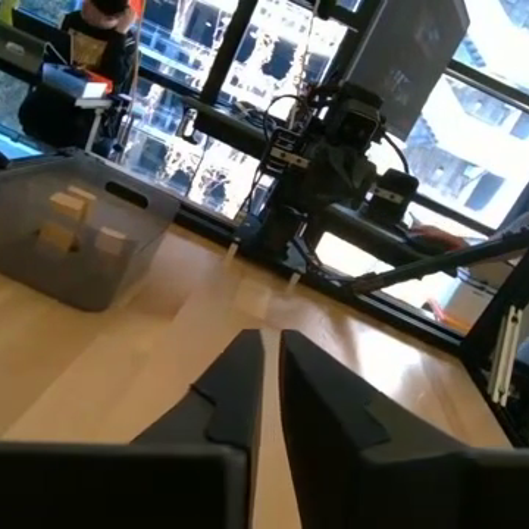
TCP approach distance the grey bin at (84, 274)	12.4 inches
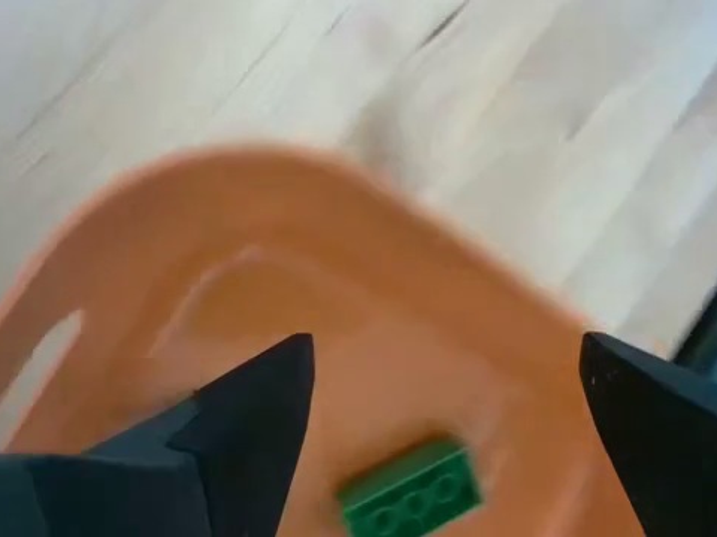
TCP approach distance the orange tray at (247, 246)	5.2 inches
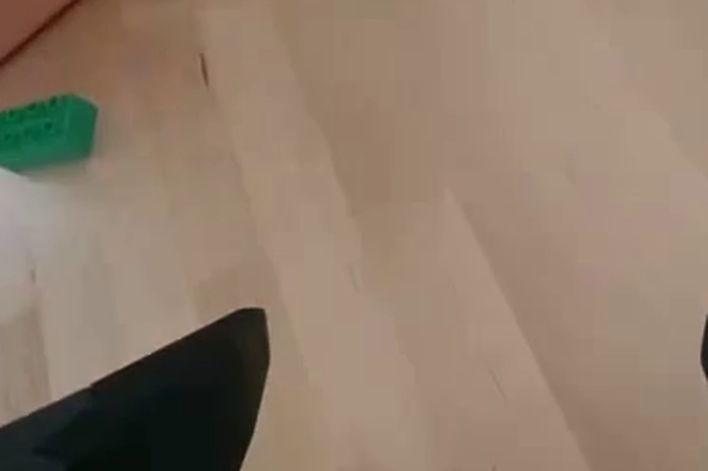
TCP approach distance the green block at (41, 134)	10.0 inches
